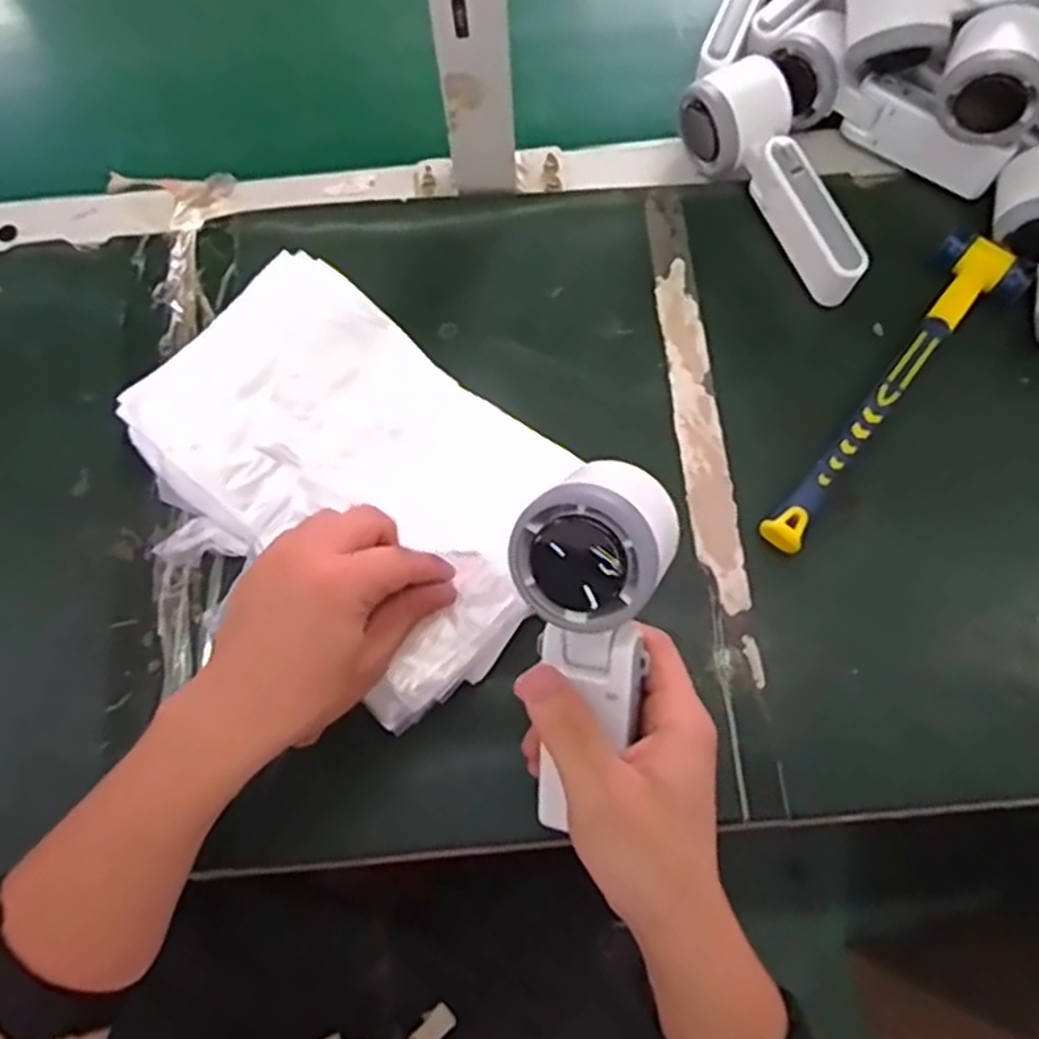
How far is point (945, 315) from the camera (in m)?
0.493
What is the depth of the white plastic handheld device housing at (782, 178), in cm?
53.2
